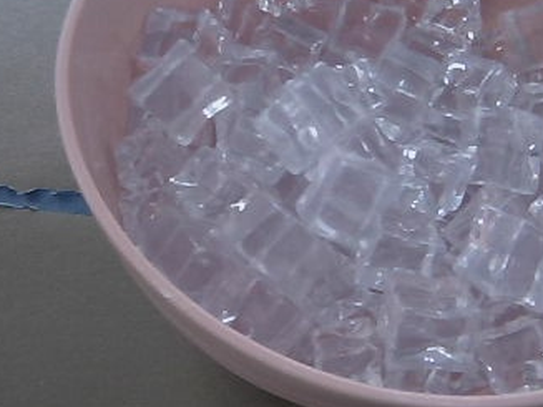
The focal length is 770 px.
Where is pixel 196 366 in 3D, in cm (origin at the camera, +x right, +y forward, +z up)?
(-2.7, 27.2, -5.8)

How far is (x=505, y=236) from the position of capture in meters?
0.231

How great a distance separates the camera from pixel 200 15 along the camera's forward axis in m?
0.264

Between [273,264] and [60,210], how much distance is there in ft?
0.368

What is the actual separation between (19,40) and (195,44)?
0.406ft

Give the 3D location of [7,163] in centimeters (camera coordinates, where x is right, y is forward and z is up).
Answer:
(-10.6, 30.8, 1.6)

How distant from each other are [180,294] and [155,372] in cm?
10.1

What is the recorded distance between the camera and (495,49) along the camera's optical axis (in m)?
0.286

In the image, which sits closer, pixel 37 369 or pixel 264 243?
pixel 264 243

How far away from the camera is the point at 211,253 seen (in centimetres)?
22.7

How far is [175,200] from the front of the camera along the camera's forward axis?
0.235 m

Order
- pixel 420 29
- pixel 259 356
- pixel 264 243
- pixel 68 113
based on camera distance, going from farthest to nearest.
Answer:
pixel 420 29
pixel 264 243
pixel 68 113
pixel 259 356

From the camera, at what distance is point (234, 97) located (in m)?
0.251

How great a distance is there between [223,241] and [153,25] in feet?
0.271

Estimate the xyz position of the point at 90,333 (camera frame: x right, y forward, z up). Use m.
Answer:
(-0.065, 0.275, -0.047)

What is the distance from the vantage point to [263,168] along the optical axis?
24.0cm

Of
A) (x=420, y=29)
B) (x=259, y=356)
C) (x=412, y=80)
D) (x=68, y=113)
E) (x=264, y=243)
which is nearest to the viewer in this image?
(x=259, y=356)

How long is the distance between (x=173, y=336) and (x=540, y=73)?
161mm

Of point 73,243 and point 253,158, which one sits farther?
point 73,243

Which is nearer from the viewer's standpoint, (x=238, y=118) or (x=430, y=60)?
(x=238, y=118)

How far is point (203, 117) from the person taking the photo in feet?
0.810

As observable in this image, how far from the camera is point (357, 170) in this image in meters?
0.238

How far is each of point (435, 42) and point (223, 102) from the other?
0.086 m
